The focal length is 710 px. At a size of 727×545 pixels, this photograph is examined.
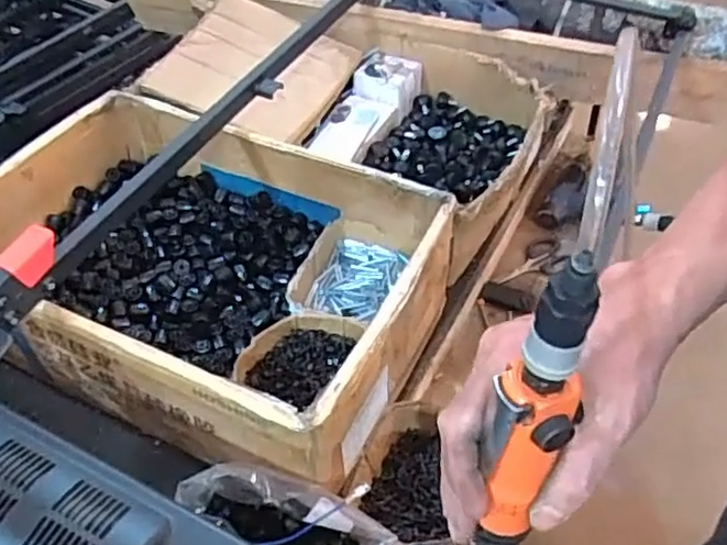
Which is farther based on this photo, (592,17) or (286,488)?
(592,17)

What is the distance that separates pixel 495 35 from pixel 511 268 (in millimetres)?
352

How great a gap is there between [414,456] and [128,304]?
1.293 feet

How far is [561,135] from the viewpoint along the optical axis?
3.914ft

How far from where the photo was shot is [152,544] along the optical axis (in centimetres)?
50.0

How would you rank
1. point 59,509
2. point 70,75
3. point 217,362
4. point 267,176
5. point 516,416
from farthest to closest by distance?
1. point 70,75
2. point 267,176
3. point 217,362
4. point 59,509
5. point 516,416

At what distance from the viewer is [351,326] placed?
2.667 ft

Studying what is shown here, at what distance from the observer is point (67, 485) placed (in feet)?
1.711

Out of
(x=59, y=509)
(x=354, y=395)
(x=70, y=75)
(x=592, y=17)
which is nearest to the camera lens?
(x=59, y=509)

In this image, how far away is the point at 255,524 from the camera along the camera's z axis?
705 millimetres

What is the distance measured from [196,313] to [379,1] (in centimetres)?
64.2

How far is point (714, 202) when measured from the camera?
422 millimetres

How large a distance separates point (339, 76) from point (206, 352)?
510 mm

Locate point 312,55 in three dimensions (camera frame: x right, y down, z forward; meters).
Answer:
(-0.081, -0.346, 1.110)

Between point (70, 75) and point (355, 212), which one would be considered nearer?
point (355, 212)

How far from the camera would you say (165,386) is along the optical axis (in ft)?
2.217

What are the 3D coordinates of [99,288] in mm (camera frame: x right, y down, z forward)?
(-331, 20, 889)

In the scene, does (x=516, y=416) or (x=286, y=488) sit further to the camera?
(x=286, y=488)

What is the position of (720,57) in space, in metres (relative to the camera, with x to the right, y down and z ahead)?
(0.535, -0.322, 1.048)

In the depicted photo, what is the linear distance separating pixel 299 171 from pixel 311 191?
0.034 m

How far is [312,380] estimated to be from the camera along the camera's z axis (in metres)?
0.798

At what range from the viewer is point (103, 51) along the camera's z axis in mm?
1658

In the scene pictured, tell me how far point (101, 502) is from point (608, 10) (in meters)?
0.942
